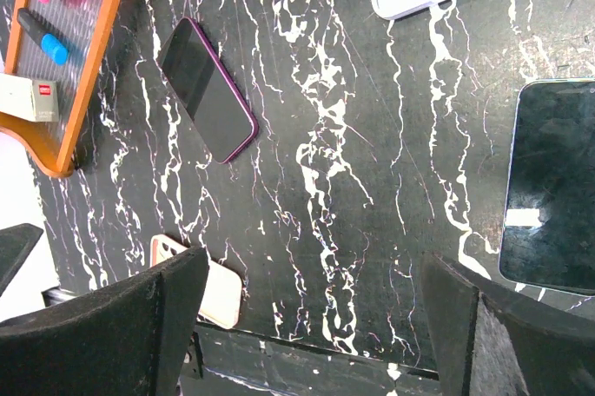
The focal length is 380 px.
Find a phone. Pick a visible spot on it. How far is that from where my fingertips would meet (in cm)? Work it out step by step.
Where the fingertips would meet: pixel (310, 257), depth: about 14.9 cm
Phone: pixel (579, 115), depth: about 24.1 cm
Ahead = object depth - fingertip depth = 24.1 - 14.9 = 9.2 cm
Right of the fingertips: about 16.9 cm
Down from the fingertips: about -8.0 cm
Straight-line distance = sqrt(ahead^2 + right^2 + down^2) = sqrt(9.2^2 + 16.9^2 + (-8.0)^2) = 20.8 cm
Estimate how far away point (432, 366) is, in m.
0.341
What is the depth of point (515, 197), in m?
0.274
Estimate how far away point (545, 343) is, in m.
0.064
